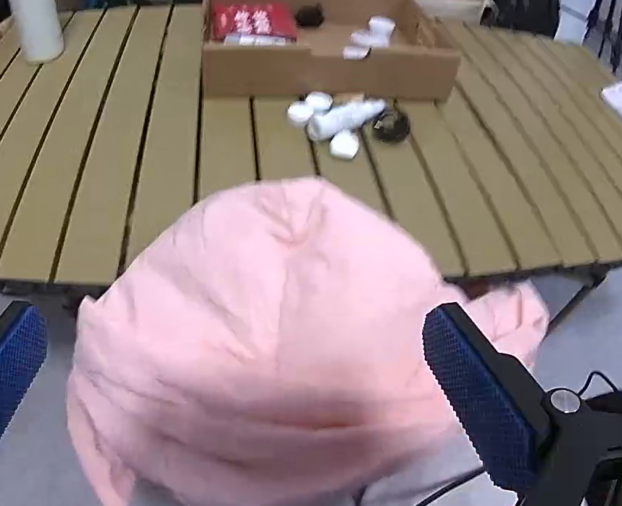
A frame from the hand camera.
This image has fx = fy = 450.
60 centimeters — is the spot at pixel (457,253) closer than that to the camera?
yes
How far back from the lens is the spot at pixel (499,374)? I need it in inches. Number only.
3.4
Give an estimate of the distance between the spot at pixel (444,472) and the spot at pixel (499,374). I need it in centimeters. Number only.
22.7
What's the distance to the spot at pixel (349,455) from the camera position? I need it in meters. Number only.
0.235
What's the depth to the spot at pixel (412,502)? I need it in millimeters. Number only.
265
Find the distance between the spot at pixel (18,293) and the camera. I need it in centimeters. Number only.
31.5
